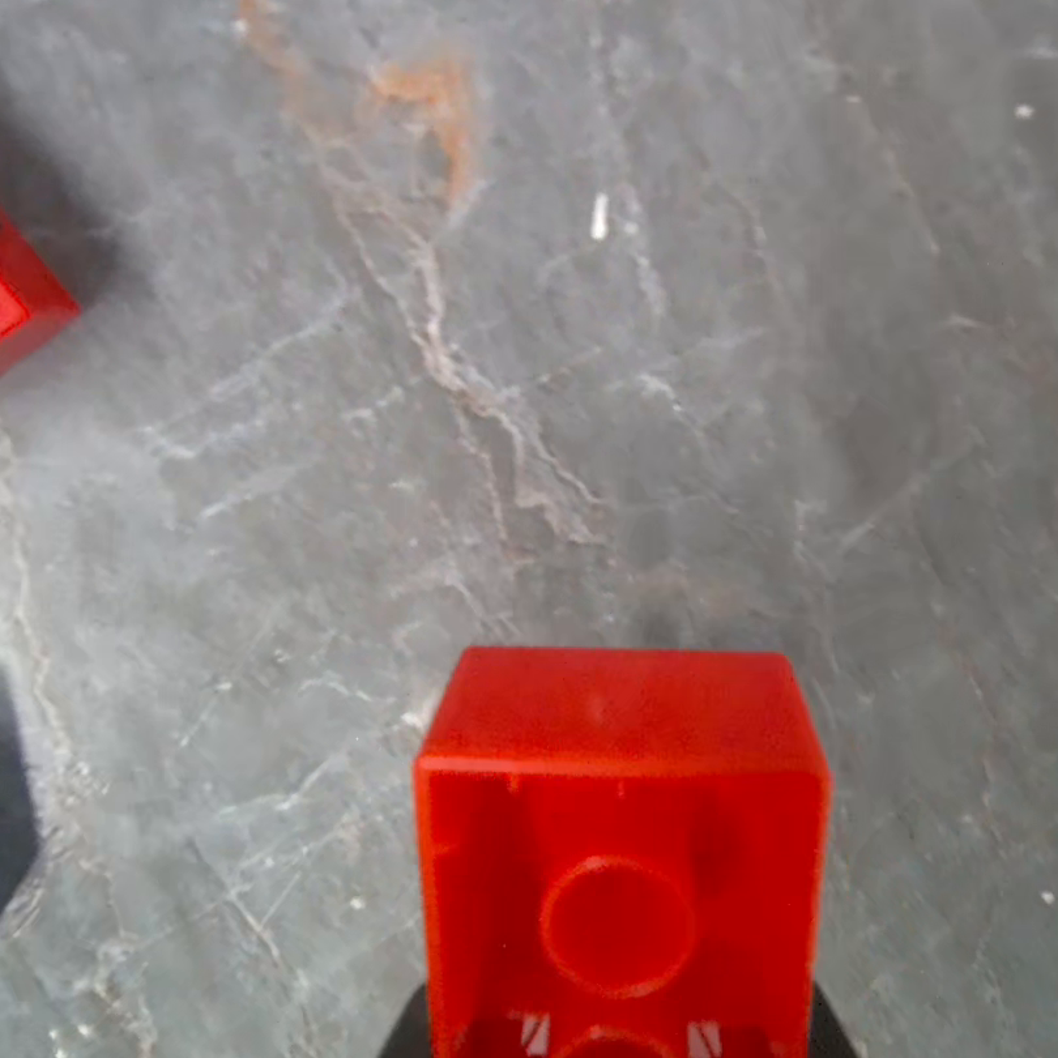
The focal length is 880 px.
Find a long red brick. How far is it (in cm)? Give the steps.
Pixel: (619, 948)
Edge pixels: (430, 970), (811, 970)
Apparent size = 811 - 430 = 381 px
True size ≈ 2.9 cm
Depth = focal length · true size / apparent size = 880 · 2.9 / 381 = 6.7 cm
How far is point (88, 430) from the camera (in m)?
0.114
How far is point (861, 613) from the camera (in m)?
0.150
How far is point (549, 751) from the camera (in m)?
0.067
